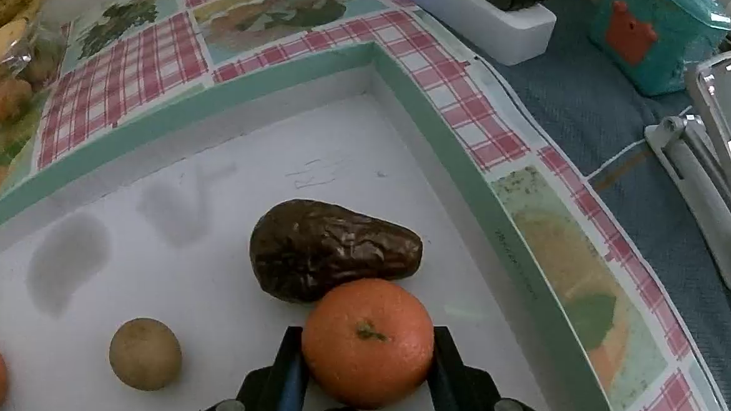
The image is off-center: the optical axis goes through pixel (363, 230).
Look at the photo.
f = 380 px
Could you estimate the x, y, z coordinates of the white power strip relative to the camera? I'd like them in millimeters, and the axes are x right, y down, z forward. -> (67, -141, 192)
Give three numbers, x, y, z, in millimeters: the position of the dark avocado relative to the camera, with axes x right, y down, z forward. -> (-10, 5, 115)
